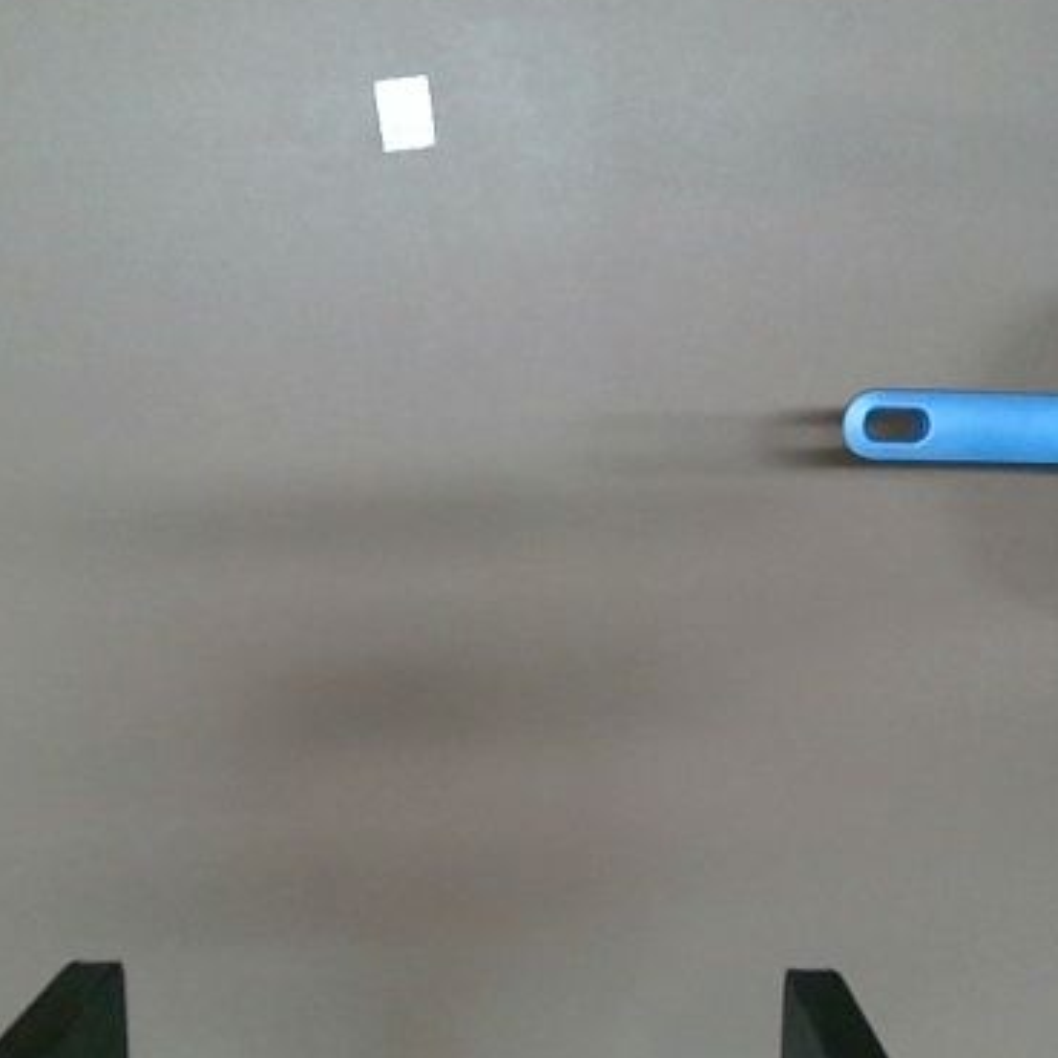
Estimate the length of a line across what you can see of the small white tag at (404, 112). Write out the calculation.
Real span ≈ 3.3 cm
Endpoints: (399, 76), (410, 150)
Span in the image = √((410 − 399)² + (150 − 76)²) = 75 px
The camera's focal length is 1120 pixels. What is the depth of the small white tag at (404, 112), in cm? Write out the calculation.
Depth = focal length × real span / span in the image = 1120 × 3.3 / 75 = 49.3 cm
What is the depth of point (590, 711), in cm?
60.0
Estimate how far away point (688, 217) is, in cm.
53.5
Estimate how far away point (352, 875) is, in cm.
61.8
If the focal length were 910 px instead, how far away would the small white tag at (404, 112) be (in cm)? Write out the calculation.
Depth = focal length × real span / span in the image = 910 × 3.3 / 75 = 40.0 cm
